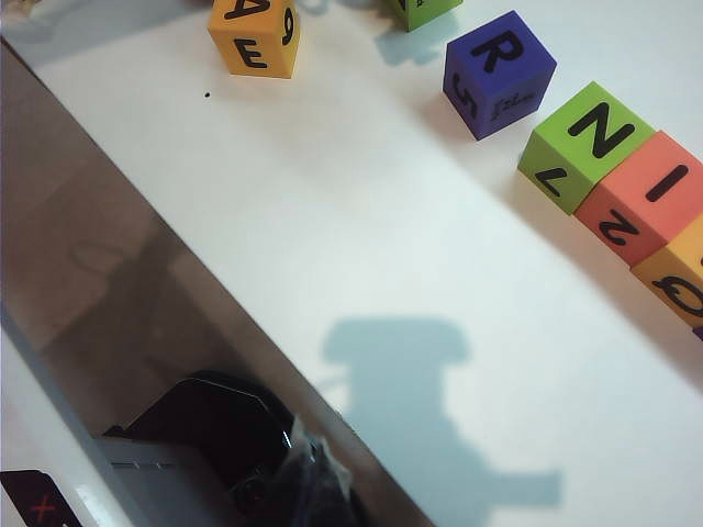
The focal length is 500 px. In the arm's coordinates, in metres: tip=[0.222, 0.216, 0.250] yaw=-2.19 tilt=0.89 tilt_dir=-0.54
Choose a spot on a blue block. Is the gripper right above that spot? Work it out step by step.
Blue block: at (499, 68)
Spot straight below the gripper: (378, 443)
Offset right in the picture ≈ 0.078 m
Offset up in the picture ≈ 0.228 m
Picture right, in the arm's axes = (cos(yaw), sin(yaw)) = (cos(-2.19), sin(-2.19)) = (-0.580, -0.814)
Picture up, in the arm's axes = (-sin(yaw), cos(yaw)) = (0.814, -0.580)
Move = offset right * picture right + offset up * picture up = 0.078 * (-0.580, -0.814) + 0.228 * (0.814, -0.580) = (0.140, -0.196) m
New position = tip + move = (0.222, 0.216) + (0.140, -0.196) = (0.362, 0.020) m
Distance to move = sqrt(0.140^2 + (-0.196)^2) = 0.241 m
Lined up (within 0.02 m)? 0.241 >= 0.02, so no
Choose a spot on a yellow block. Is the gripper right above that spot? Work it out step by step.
Yellow block: at (255, 33)
Spot straight below the gripper: (378, 443)
Offset right in the picture ≈ -0.087 m
Offset up in the picture ≈ 0.272 m
Picture right, in the arm's axes = (cos(yaw), sin(yaw)) = (cos(-2.19), sin(-2.19)) = (-0.580, -0.814)
Picture up, in the arm's axes = (-sin(yaw), cos(yaw)) = (0.814, -0.580)
Move = offset right * picture right + offset up * picture up = -0.087 * (-0.580, -0.814) + 0.272 * (0.814, -0.580) = (0.272, -0.087) m
New position = tip + move = (0.222, 0.216) + (0.272, -0.087) = (0.494, 0.129) m
Distance to move = sqrt(0.272^2 + (-0.087)^2) = 0.286 m
Lined up (within 0.02 m)? 0.286 >= 0.02, so no
